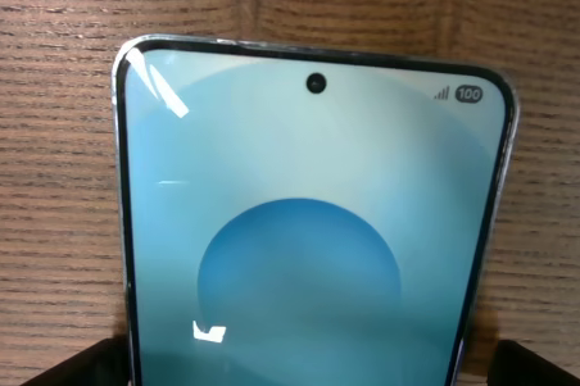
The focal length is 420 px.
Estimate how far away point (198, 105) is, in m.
0.074
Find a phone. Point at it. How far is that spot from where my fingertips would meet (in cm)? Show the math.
Where the fingertips would meet: pixel (310, 361), depth ≈ 9.5 cm
Phone: pixel (311, 159), depth ≈ 7.8 cm
Forward = object depth − fingertip depth = 7.8 − 9.5 = -1.7 cm
Right of the fingertips ≈ 0.0 cm
Down from the fingertips ≈ -4.4 cm
Total distance = √(forward² + right² + down²) = √((-1.7)² + 0.0² + (-4.4)²) = 4.7 cm
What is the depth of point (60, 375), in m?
0.073
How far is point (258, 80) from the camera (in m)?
0.074
